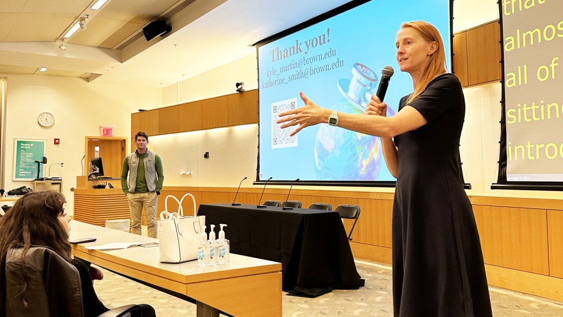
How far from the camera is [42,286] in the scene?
1.43 meters

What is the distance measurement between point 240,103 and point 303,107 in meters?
7.09

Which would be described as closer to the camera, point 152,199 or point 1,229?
point 1,229

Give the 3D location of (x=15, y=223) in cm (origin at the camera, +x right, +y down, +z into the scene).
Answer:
(-96, 23, 163)

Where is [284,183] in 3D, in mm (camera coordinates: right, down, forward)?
(50, 400, 7121)

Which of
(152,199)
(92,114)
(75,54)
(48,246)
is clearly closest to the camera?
(48,246)

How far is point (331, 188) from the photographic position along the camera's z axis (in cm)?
647

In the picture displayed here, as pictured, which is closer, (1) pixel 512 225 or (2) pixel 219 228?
(1) pixel 512 225

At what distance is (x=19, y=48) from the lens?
27.5 ft

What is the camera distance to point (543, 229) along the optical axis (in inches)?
155

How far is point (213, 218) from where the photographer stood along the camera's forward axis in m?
5.43

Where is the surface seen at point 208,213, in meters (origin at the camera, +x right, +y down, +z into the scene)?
(-0.89, 0.67, 5.53)

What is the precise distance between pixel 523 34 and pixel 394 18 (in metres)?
1.70

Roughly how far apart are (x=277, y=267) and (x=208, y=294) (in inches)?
12.6

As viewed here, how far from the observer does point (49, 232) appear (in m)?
1.65

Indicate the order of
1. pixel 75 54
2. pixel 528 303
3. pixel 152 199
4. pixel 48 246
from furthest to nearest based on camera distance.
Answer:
1. pixel 75 54
2. pixel 152 199
3. pixel 528 303
4. pixel 48 246

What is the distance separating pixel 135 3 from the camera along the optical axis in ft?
23.4

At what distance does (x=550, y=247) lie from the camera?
12.8 ft

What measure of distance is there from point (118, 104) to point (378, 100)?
1116cm

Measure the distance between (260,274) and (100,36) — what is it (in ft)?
26.8

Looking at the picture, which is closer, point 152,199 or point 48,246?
point 48,246

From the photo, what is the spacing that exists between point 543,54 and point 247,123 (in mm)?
5251

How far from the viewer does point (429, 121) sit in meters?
1.37
